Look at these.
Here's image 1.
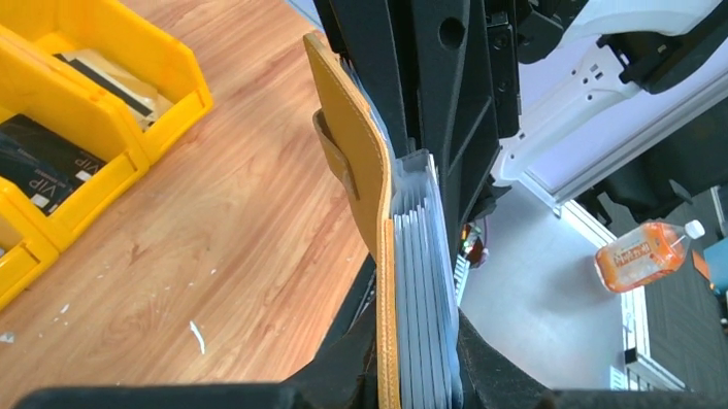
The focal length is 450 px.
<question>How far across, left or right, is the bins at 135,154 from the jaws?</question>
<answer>Measured left/right from the fingertips, the bins at 135,154 sits 28.0 centimeters left.</answer>
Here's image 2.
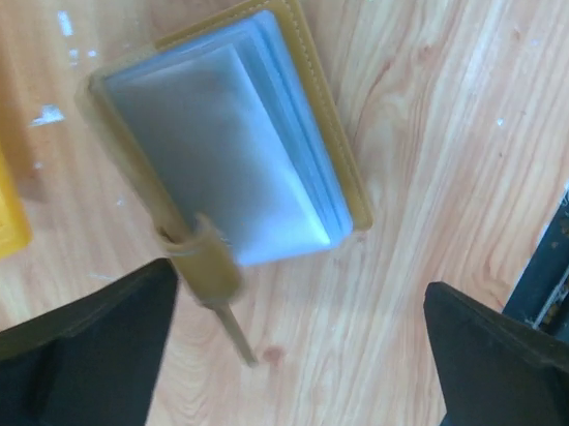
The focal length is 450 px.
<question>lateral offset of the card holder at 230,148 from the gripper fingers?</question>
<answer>With respect to the gripper tips, the lateral displacement of the card holder at 230,148 is 2.2 centimeters left.</answer>
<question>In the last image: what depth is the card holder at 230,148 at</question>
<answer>The range from the camera to the card holder at 230,148 is 14.3 centimeters.</answer>
